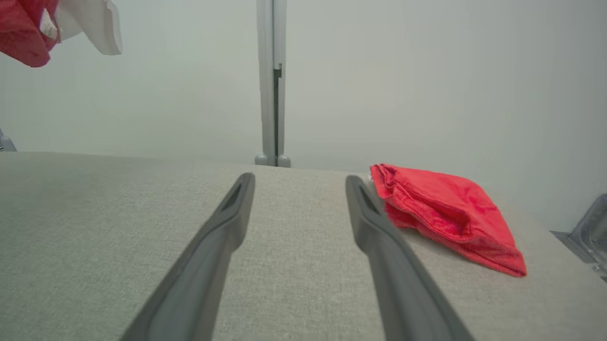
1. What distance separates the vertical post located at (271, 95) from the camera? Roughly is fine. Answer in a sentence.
The image puts the vertical post located at (271, 95) at a depth of 0.60 metres.
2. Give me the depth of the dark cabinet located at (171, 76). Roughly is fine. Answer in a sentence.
I'd need a view that shows the dark cabinet, and this one doesn't.
